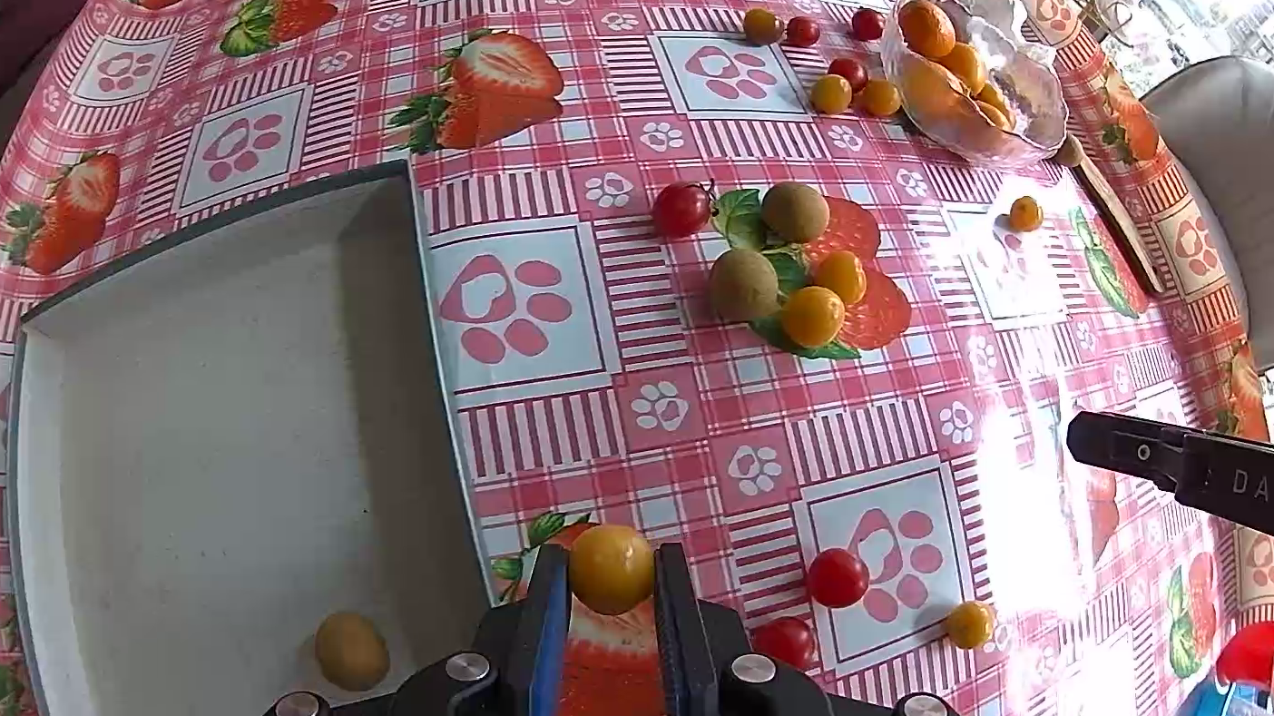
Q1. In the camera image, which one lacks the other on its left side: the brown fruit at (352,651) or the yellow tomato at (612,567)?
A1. The brown fruit

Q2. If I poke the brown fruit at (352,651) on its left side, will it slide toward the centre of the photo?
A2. Yes

